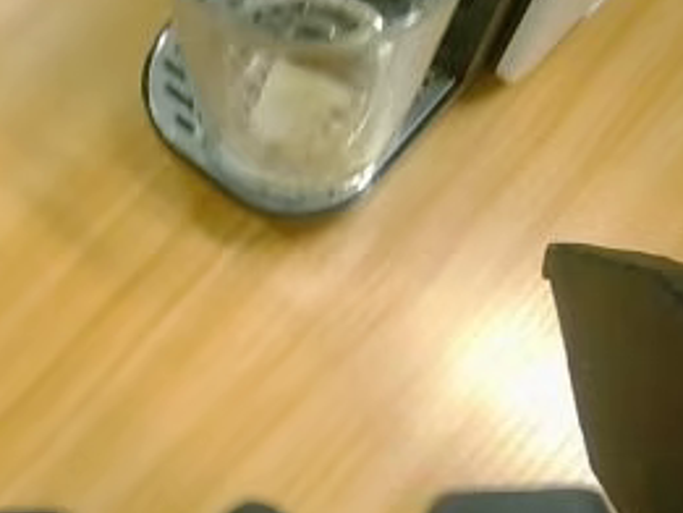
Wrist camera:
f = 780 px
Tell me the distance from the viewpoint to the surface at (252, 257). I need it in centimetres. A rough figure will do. 26 cm
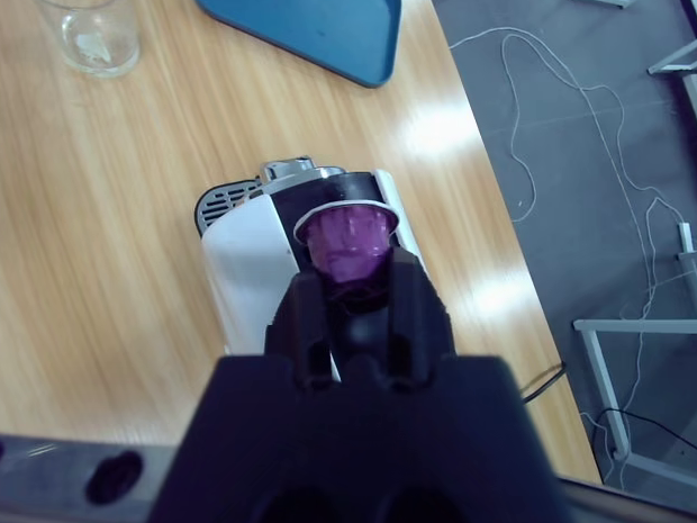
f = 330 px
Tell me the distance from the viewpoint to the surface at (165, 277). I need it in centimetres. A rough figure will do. 31 cm
